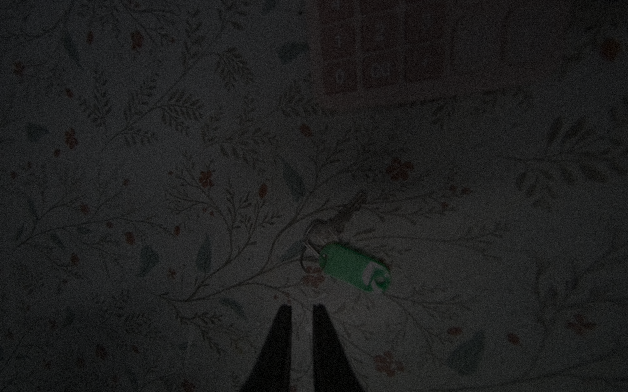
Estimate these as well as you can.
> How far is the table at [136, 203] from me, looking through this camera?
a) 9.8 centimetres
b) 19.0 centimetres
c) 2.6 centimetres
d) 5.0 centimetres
b)
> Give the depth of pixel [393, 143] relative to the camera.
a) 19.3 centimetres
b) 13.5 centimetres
b)
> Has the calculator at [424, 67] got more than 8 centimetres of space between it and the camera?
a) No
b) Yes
b)
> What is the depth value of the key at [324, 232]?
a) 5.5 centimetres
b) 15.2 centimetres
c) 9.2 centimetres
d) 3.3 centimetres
b)
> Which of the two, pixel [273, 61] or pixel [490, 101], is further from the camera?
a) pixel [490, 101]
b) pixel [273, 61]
b)
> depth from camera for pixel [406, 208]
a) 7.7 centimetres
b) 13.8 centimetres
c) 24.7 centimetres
b)
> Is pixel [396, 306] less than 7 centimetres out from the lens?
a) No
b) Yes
a)
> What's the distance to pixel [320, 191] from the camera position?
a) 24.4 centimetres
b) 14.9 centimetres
b)
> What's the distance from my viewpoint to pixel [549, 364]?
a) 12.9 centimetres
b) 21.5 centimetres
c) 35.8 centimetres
a)
